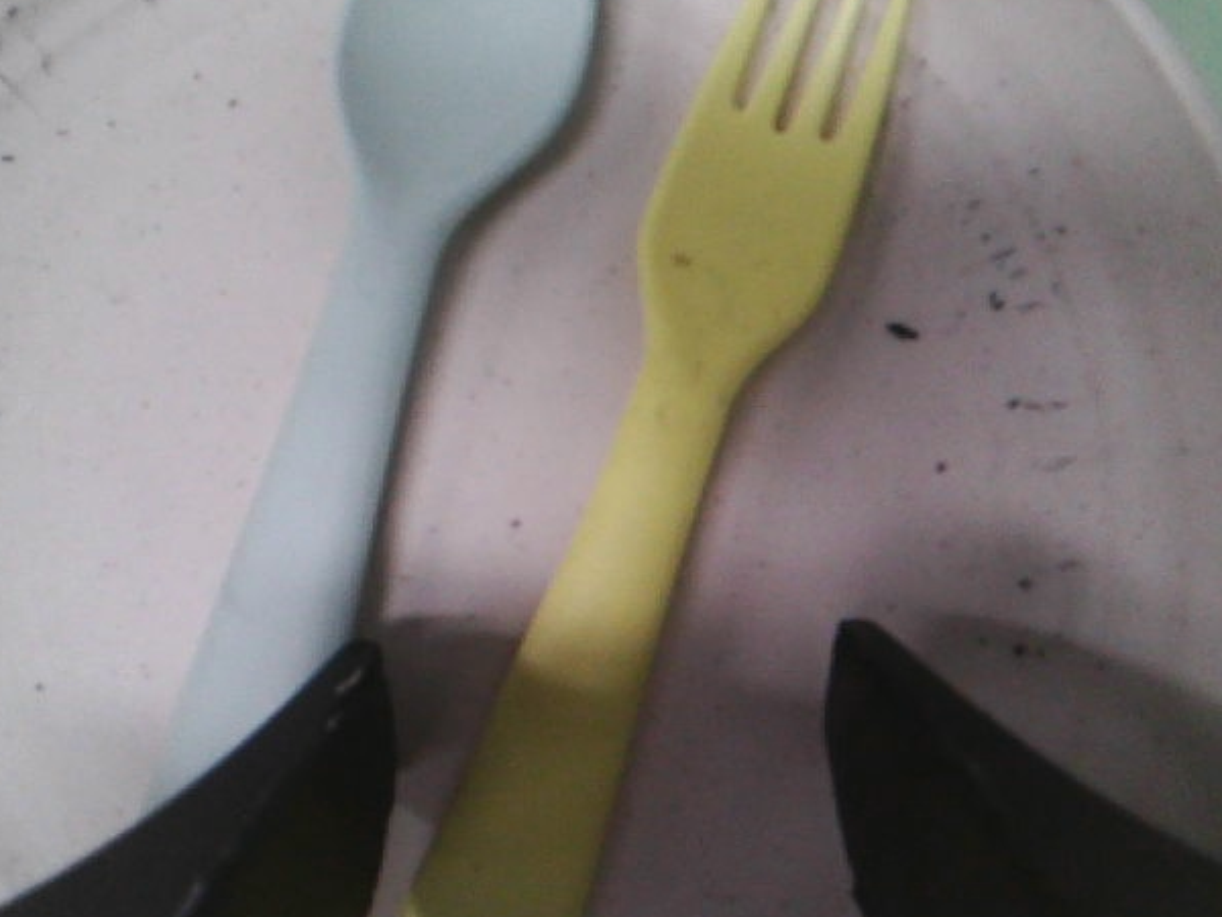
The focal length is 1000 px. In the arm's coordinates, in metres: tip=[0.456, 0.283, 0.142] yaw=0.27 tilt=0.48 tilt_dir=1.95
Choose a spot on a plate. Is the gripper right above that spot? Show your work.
Plate: pixel (1019, 483)
Going straight down, the gripper lands at: (625, 708)
Gap right in the image ~ 0.051 m
Gap up in the image ~ 0.026 m
Image right, in the arm's axes = (cos(yaw), sin(yaw)) = (cos(0.27), sin(0.27)) = (0.964, 0.267)
Image up, in the arm's axes = (-sin(yaw), cos(yaw)) = (-0.267, 0.964)
Move = gap right * image right + gap up * image up = 0.051 * (0.964, 0.267) + 0.026 * (-0.267, 0.964) = (0.042, 0.039) m
New position = tip + move = (0.456, 0.283) + (0.042, 0.039) = (0.498, 0.322) m
Length of the move = sqrt(0.042**2 + 0.039**2) = 0.057 m
Lined up (within 0.02 m)? 0.057 >= 0.02, so no
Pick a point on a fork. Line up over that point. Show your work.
Fork: pixel (760, 182)
Going straight down, the gripper lands at: (625, 708)
Gap right in the image ~ 0.019 m
Gap up in the image ~ 0.063 m
Image right, in the arm's axes = (cos(yaw), sin(yaw)) = (cos(0.27), sin(0.27)) = (0.964, 0.267)
Image up, in the arm's axes = (-sin(yaw), cos(yaw)) = (-0.267, 0.964)
Move = gap right * image right + gap up * image up = 0.019 * (0.964, 0.267) + 0.063 * (-0.267, 0.964) = (0.001, 0.066) m
New position = tip + move = (0.456, 0.283) + (0.001, 0.066) = (0.457, 0.349) m
Length of the move = sqrt(0.001**2 + 0.066**2) = 0.066 m
Already lined up (within 0.02 m)? 0.066 >= 0.02, so no
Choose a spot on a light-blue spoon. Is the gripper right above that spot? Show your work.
Light-blue spoon: pixel (463, 62)
Going straight down, the gripper lands at: (625, 708)
Gap right in the image ~ -0.019 m
Gap up in the image ~ 0.081 m
Image right, in the arm's axes = (cos(yaw), sin(yaw)) = (cos(0.27), sin(0.27)) = (0.964, 0.267)
Image up, in the arm's axes = (-sin(yaw), cos(yaw)) = (-0.267, 0.964)
Move = gap right * image right + gap up * image up = -0.019 * (0.964, 0.267) + 0.081 * (-0.267, 0.964) = (-0.040, 0.073) m
New position = tip + move = (0.456, 0.283) + (-0.040, 0.073) = (0.416, 0.356) m
Length of the move = sqrt((-0.040)**2 + 0.073**2) = 0.083 m
Lined up (within 0.02 m)? 0.083 >= 0.02, so no
